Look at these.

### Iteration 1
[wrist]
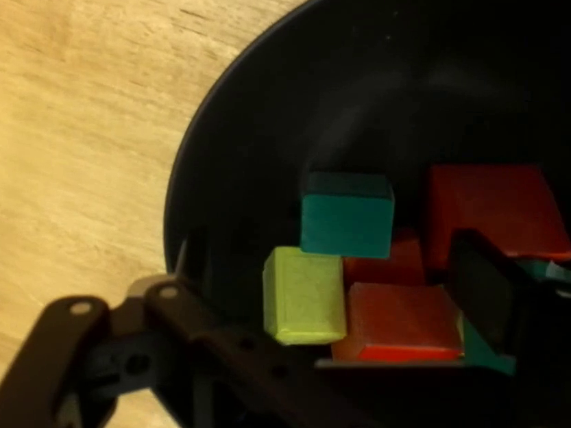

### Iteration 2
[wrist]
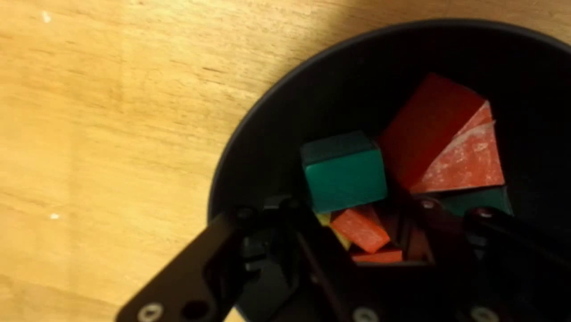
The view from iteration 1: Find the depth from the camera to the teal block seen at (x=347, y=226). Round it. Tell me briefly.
Roughly 19 centimeters from the viewpoint.

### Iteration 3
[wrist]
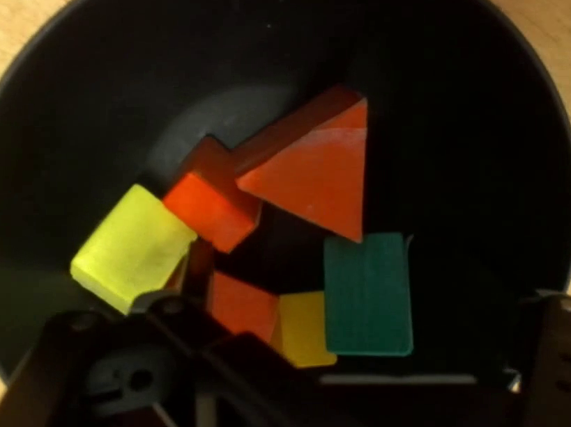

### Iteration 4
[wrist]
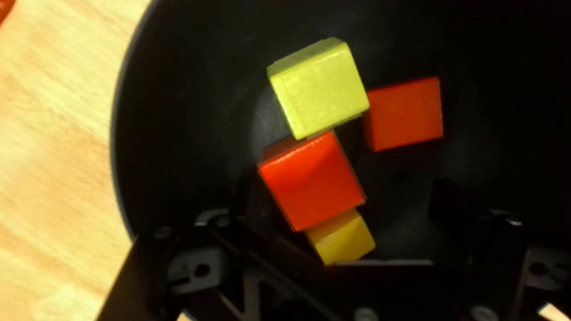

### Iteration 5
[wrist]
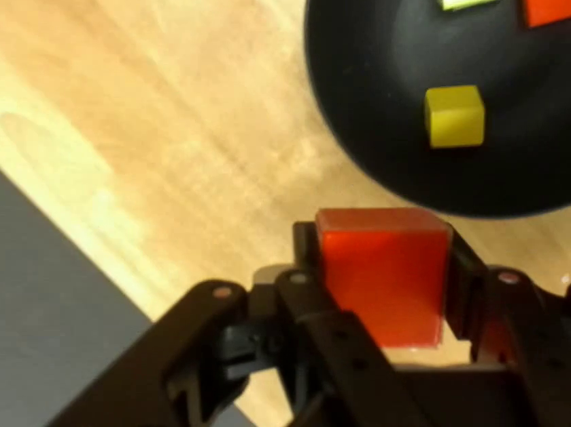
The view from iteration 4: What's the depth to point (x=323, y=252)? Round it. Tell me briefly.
Looks like 16 centimeters.
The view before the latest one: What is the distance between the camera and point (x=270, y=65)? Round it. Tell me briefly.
Looks like 15 centimeters.

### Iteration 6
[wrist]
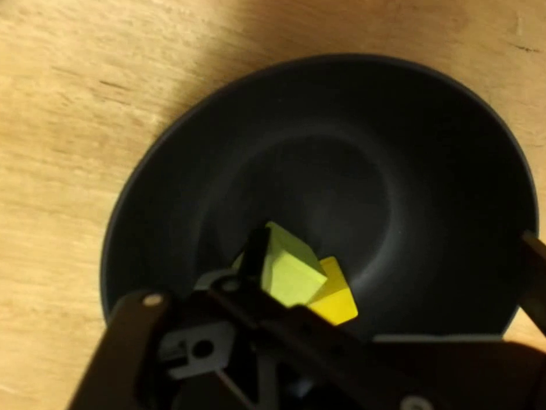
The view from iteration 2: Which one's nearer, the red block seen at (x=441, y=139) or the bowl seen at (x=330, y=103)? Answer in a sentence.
I'd say the red block.
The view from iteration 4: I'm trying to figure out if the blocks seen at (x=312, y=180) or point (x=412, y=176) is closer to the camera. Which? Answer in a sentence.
The blocks seen at (x=312, y=180) are closest.
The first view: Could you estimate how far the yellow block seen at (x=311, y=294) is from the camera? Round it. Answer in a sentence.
The depth is 19 centimeters.
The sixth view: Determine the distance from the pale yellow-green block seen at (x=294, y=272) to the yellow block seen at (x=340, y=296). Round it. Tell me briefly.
Roughly 4 centimeters.
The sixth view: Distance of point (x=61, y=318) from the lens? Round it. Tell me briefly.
About 23 centimeters.
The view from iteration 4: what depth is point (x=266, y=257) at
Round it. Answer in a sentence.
It's roughly 9 centimeters from the lens.
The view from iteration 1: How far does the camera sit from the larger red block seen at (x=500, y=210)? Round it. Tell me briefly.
Around 19 centimeters.
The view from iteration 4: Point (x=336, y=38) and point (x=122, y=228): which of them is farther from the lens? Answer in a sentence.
Point (x=122, y=228) is more distant.
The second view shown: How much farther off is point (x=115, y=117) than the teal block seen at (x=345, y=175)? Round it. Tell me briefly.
Looks like 5 centimeters.
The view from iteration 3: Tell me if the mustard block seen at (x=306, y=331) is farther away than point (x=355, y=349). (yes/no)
Yes
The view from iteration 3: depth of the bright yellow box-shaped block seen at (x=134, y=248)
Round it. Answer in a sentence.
It's about 16 centimeters away.
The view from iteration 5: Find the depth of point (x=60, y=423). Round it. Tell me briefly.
Close to 8 centimeters.
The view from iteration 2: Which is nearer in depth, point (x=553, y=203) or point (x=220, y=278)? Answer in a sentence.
The nearer one is point (x=220, y=278).
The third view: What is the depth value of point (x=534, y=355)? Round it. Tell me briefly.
Estimated at 10 centimeters.
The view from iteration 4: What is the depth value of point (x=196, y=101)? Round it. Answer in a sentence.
Its depth is about 13 centimeters.
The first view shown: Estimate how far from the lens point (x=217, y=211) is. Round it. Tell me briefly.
Approximately 19 centimeters.
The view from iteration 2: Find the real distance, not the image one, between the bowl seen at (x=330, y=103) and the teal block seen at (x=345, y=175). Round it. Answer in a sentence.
They're about 4 centimeters apart.
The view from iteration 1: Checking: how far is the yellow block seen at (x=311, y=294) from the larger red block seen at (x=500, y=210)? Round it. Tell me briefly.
Looks like 7 centimeters.
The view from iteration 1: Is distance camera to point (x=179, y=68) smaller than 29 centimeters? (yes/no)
Yes
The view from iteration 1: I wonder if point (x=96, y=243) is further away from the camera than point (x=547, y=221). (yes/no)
Yes
